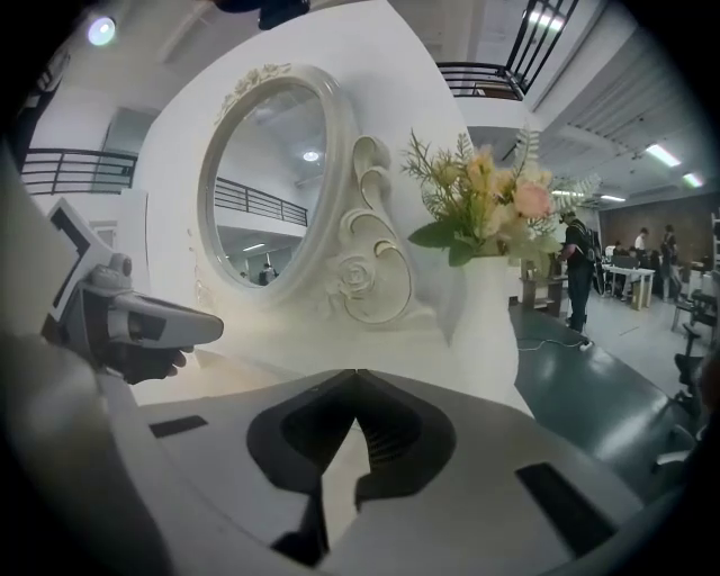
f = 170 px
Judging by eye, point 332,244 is 27.1 centimeters from the camera.
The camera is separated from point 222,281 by 37.7 centimeters.
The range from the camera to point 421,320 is 25.4 centimeters.
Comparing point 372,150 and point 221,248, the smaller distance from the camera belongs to point 372,150.
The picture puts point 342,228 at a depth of 26.1 centimeters.
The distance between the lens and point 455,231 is 15.3 centimeters.
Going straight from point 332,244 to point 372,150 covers 16.6 centimeters.
